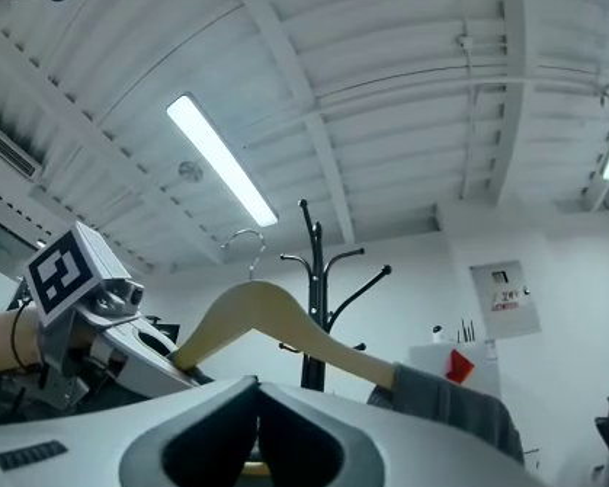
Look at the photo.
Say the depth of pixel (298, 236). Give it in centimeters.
251.6 cm or so.

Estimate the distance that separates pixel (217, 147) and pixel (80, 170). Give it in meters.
approx 1.930 m

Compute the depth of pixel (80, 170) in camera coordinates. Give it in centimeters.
The depth is 160.5 cm.

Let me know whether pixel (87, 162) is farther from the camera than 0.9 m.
Yes

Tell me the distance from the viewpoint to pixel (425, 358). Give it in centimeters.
Close to 106.2 cm.

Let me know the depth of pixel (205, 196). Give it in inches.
Estimated at 81.0 in.

